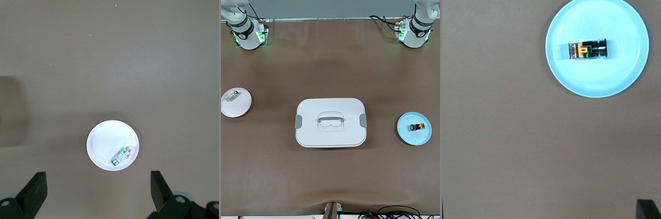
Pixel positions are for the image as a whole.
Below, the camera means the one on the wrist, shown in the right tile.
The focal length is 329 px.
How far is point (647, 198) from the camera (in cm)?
65.2
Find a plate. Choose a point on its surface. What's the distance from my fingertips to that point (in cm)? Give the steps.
Where the fingertips would meet: at (539, 217), depth ≈ 16.4 cm
Plate: at (614, 78), depth ≈ 61.1 cm
Ahead = object depth − fingertip depth = 61.1 − 16.4 = 44.7 cm
Right of the fingertips ≈ 11.0 cm
Down from the fingertips ≈ -9.0 cm
Total distance = √(ahead² + right² + down²) = √(44.7² + 11.0² + (-9.0)²) = 46.9 cm
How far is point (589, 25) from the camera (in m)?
0.599
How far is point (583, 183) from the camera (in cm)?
65.3
